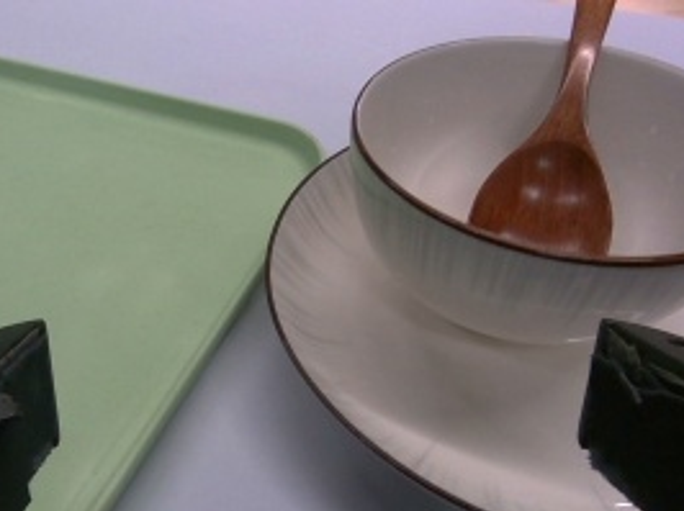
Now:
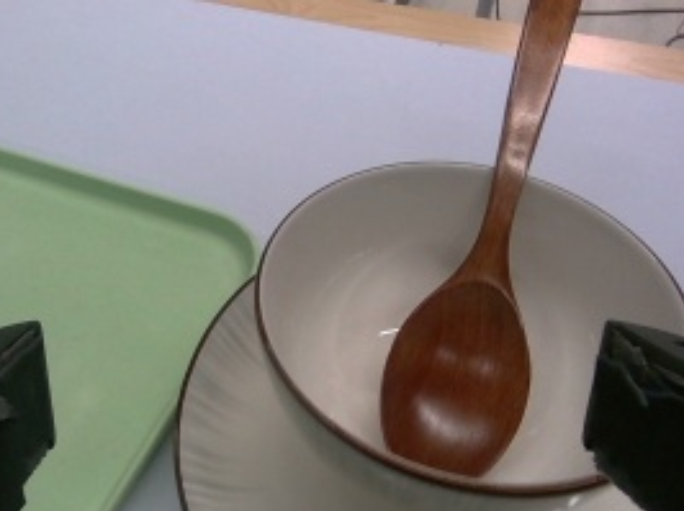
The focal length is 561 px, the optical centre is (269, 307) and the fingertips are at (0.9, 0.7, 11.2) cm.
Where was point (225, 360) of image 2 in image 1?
[302, 231]
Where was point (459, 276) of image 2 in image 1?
[538, 135]
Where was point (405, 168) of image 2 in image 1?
[470, 44]
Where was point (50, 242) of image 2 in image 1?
[115, 151]
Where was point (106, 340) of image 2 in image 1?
[178, 230]
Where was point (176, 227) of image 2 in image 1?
[234, 136]
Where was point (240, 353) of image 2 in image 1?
[316, 226]
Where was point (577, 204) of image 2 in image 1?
[659, 67]
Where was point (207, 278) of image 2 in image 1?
[269, 177]
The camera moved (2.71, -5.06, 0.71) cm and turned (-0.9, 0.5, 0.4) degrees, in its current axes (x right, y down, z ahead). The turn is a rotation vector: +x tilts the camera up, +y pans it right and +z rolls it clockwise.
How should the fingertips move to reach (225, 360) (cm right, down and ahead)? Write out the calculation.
Same point in image 1: (302, 231)
Lens distortion: small
With the camera's turn undone = (302, 231) rotated by (0.9, -0.5, -0.4) degrees = (297, 222)
Parallax in y = 222 - 360 = -138 px
Pixels from centre = 222 - 307 = -85 px
Depth = (focal length · move down - pixels from centre · move ahead) / parallax = (561 · (-5.06) - (-85) · 0.71) / (-138) = (-2838.66 - (-60.35)) / (-138) = -2778.31 / (-138) = 20.1 cm
Right of the camera = (x - centre x) · depth / focal length = (225 - 269) · 20.1 / 561 = -1.6 cm
Down from the camera = (y - centre y) · depth / focal length = (360 - 307) · 20.1 / 561 = 1.9 cm
Offset = (right, down, depth) - fingertips = (-1.6, 1.9, 20.1) - (0.9, 0.7, 11.2) = (-2.5, 1.2, 8.9) cm
Between the fingers? no
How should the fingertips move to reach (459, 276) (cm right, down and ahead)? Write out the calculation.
Same point in image 1: (538, 135)
Lens distortion: small
With the camera's turn undone = (538, 135) rotated by (0.9, -0.5, -0.4) degrees = (532, 124)
Parallax in y = 124 - 276 = -152 px
Pixels from centre = 124 - 307 = -183 px
Depth = (focal length · move down - pixels from centre · move ahead) / parallax = (561 · (-5.06) - (-183) · 0.71) / (-152) = (-2838.66 - (-129.93)) / (-152) = -2708.73 / (-152) = 17.8 cm
Right of the camera = (x - centre x) · depth / focal length = (459 - 269) · 17.8 / 561 = 6.0 cm
Down from the camera = (y - centre y) · depth / focal length = (276 - 307) · 17.8 / 561 = -1.0 cm
Offset = (right, down, depth) - fingertips = (6.0, -1.0, 17.8) - (0.9, 0.7, 11.2) = (5.1, -1.7, 6.6) cm
Between the fingers? no
